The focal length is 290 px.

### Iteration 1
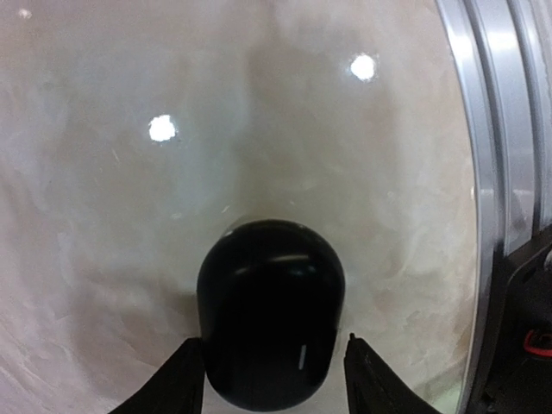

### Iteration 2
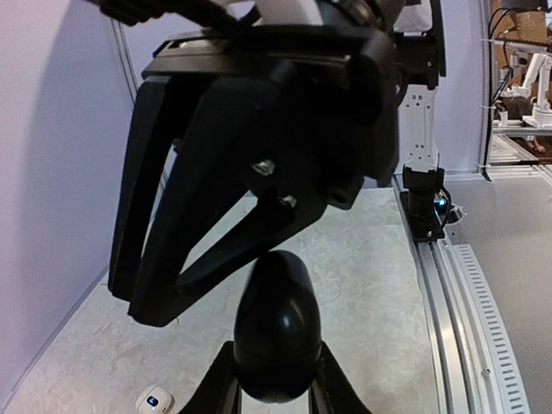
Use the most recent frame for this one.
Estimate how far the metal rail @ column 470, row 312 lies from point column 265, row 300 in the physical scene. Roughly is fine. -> 45 cm.
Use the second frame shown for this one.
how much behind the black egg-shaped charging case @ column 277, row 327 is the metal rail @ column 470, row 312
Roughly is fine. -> 30 cm.
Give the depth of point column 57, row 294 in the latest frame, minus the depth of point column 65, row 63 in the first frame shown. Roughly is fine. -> 46 cm.
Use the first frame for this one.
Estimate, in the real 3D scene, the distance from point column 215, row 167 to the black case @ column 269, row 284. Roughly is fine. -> 3 cm.
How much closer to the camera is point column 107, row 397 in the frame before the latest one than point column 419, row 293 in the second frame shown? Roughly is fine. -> 33 cm.
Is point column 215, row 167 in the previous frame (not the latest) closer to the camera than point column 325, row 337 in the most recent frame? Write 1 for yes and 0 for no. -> 1
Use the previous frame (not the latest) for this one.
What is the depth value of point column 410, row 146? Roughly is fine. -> 8 cm.
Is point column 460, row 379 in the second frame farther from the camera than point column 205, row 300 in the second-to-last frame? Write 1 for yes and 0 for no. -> 1
